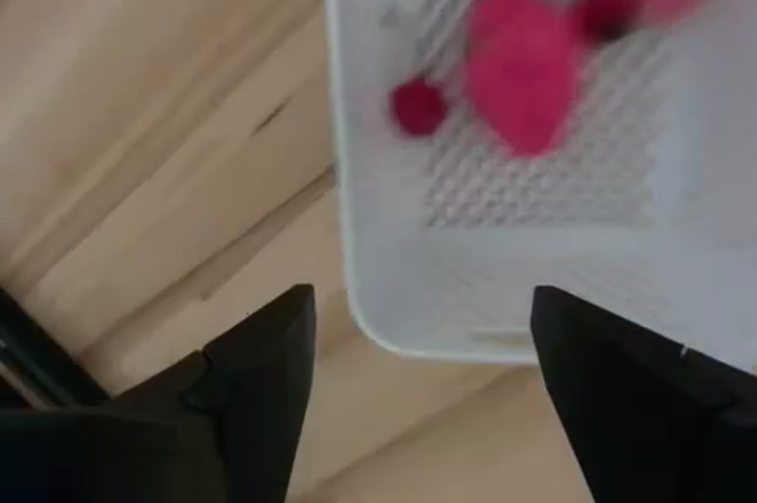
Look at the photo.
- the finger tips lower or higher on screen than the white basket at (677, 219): Lower.
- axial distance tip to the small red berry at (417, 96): 5.4 inches.
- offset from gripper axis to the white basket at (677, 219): Right by 5.1 inches, down by 0.9 inches.
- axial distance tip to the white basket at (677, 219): 5.1 inches.
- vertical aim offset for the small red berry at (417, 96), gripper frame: Up by 1.3 inches.
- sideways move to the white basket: Right by 5.1 inches.
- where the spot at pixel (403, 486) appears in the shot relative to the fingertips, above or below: Below.
